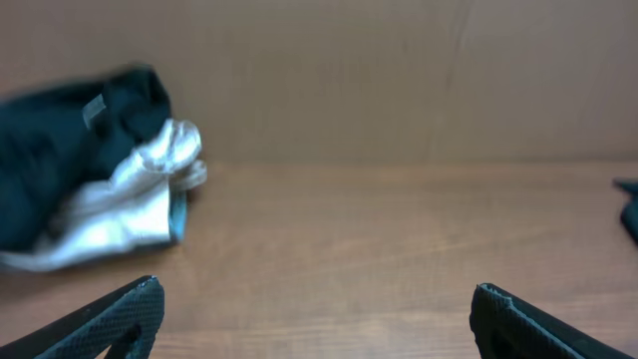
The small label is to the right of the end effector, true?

Nope

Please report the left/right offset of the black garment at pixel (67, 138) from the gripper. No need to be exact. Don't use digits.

Left twenty-five centimetres

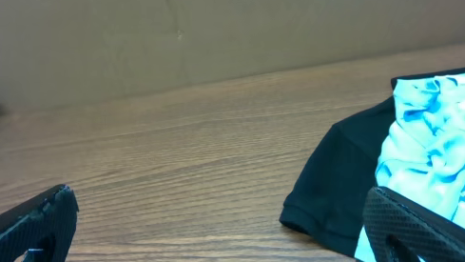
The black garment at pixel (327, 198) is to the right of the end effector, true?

Yep

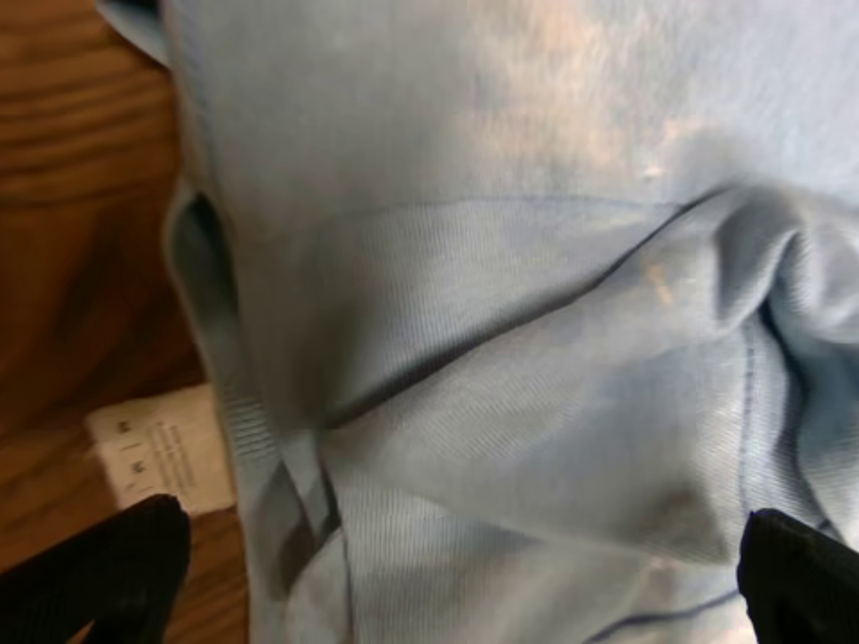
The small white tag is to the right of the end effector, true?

Nope

